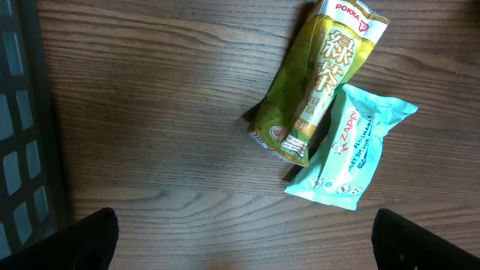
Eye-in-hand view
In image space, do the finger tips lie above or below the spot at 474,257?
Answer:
Above.
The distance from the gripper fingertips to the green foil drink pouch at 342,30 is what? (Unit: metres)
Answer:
0.152 metres.
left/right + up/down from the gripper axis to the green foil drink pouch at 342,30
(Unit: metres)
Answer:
0.073 metres to the right, 0.064 metres up.
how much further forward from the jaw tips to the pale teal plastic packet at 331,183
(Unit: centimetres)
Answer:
11.8 centimetres.
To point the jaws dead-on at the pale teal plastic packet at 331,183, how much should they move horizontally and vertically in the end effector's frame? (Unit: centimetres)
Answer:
8.7 centimetres to the right, 7.1 centimetres down.
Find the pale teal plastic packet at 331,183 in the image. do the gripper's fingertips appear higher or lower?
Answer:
Lower.
